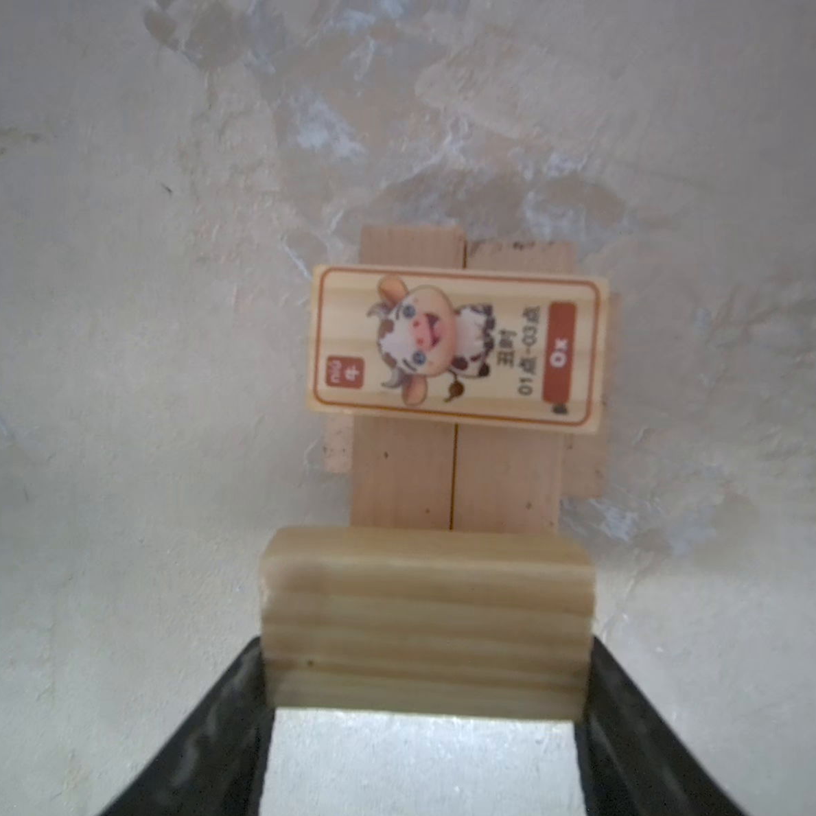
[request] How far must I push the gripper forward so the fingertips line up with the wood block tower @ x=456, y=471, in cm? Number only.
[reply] 2.8
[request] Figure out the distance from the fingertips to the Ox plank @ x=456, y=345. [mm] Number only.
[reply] 62
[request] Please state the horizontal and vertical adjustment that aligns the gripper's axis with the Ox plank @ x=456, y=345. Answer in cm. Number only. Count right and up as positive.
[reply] 0.8, 5.6
